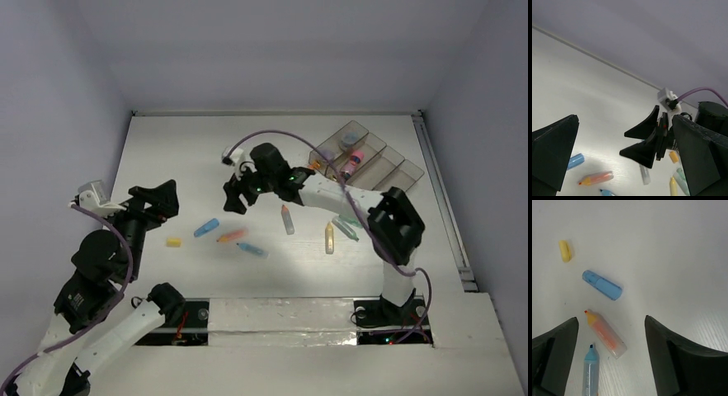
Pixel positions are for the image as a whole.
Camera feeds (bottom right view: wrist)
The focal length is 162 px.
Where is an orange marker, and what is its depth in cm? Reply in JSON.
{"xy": [606, 334], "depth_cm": 28.0}
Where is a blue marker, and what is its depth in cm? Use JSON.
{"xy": [589, 371], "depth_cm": 27.6}
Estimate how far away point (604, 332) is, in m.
0.282
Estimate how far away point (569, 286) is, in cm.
32.6
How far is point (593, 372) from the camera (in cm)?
27.6
